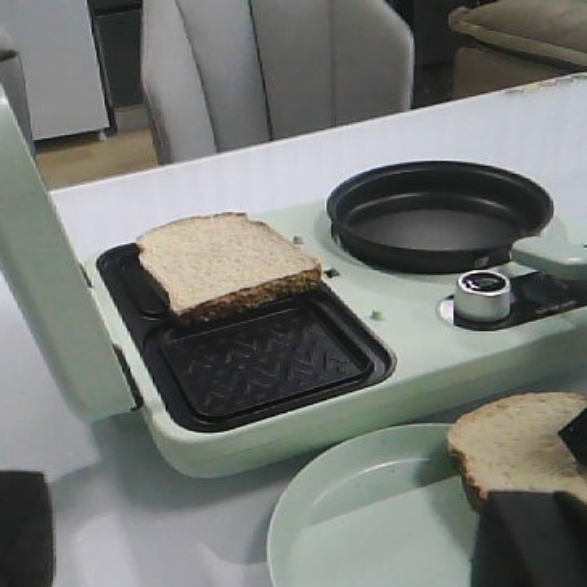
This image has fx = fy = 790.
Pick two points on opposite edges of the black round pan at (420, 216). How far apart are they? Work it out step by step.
True size ≈ 15.8 cm
Edges: (330, 217), (550, 217)
Size in pixels = 550 - 330 = 220 px
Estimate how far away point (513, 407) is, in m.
0.444
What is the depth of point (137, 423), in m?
0.494
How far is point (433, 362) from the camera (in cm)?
45.6
